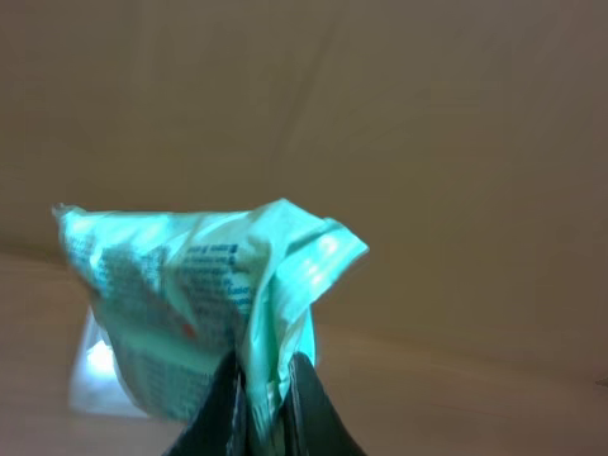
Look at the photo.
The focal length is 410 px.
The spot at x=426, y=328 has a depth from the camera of 62.0 centimeters.
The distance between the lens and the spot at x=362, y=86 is 35.2 centimeters.
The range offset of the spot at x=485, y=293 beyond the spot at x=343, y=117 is 19.2 centimeters.
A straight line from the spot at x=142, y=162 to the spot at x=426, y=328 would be 45.8 centimeters long.
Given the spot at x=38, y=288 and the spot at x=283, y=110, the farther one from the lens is the spot at x=38, y=288.
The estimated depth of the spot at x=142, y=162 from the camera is 39.7 centimeters.
